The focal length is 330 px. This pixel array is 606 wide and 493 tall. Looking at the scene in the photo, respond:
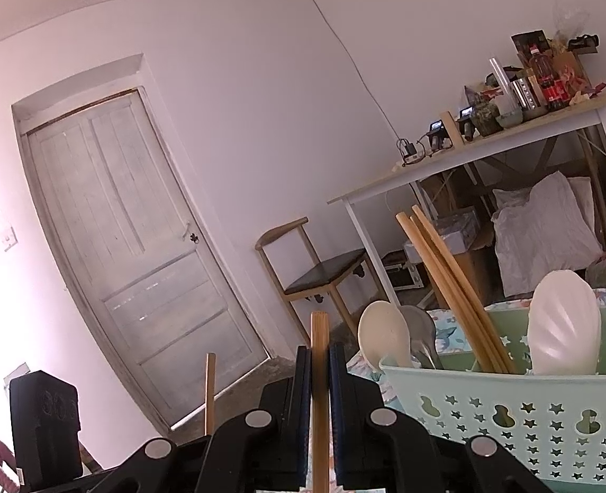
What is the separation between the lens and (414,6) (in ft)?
5.855

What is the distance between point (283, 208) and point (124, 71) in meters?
1.387

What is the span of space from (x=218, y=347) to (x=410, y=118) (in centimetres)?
212.4

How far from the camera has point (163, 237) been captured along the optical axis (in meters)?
1.739

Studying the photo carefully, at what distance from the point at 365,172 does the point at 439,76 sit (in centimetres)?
90.5

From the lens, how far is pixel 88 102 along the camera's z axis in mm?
1541

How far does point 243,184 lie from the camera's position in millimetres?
1798

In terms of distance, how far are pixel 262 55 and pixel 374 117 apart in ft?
3.295

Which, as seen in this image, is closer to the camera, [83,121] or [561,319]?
[561,319]

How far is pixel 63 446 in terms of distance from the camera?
0.153 metres

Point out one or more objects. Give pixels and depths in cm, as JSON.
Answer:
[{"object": "basket", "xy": [522, 414], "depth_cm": 13.8}, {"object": "door", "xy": [130, 255], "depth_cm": 163.0}]

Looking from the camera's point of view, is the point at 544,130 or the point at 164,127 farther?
the point at 164,127

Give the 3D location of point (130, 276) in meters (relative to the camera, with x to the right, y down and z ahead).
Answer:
(-0.952, 0.149, 1.614)

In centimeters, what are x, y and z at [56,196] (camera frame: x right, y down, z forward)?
(-137.3, -31.0, 142.2)

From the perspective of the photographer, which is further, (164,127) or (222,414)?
(164,127)

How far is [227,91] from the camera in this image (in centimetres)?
184.1

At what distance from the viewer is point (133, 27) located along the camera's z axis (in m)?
1.564

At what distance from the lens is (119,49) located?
1.513m
